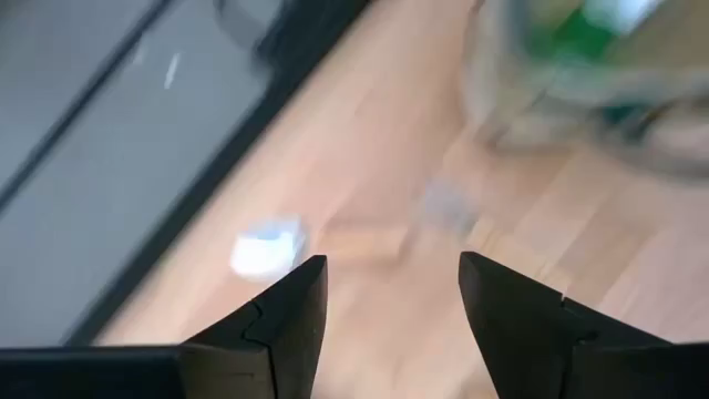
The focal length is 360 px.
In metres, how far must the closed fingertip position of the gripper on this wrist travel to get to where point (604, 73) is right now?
0.185

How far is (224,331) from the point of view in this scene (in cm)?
6.2

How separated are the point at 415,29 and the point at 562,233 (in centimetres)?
24.0

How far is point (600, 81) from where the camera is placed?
0.200m

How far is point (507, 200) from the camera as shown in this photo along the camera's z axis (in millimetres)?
328

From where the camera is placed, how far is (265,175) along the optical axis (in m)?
0.363

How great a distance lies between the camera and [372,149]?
351 millimetres

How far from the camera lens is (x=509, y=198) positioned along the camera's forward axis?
1.077ft

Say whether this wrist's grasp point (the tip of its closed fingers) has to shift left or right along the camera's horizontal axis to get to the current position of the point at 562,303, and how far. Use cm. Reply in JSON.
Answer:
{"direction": "right", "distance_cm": 3.1}

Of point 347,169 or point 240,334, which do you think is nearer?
point 240,334

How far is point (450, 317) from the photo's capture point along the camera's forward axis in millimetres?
323

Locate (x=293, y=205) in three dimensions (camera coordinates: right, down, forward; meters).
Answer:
(-0.064, 0.002, 0.355)

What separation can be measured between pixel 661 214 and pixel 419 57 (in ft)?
0.852

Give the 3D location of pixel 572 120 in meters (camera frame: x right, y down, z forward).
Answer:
(0.154, -0.059, 0.255)

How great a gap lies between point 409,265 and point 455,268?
4.2cm

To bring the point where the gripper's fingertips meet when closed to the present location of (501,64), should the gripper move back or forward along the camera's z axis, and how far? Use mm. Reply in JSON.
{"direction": "forward", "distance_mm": 132}

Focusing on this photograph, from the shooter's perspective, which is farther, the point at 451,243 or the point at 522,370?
the point at 451,243

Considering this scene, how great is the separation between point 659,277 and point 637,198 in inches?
2.72

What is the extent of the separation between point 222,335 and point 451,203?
296 millimetres

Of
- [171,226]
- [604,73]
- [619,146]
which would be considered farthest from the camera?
[171,226]

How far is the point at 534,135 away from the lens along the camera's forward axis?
12.92 inches

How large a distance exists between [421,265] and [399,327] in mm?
60

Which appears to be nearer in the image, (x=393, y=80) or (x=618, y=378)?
(x=618, y=378)

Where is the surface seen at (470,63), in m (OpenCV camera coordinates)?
(0.110, -0.136, 0.347)

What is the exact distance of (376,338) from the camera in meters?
0.330

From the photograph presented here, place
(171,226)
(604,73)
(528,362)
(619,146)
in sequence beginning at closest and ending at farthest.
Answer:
(528,362) < (604,73) < (619,146) < (171,226)

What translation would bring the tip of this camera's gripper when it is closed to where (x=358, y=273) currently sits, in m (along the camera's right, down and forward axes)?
(-0.009, 0.047, 0.230)
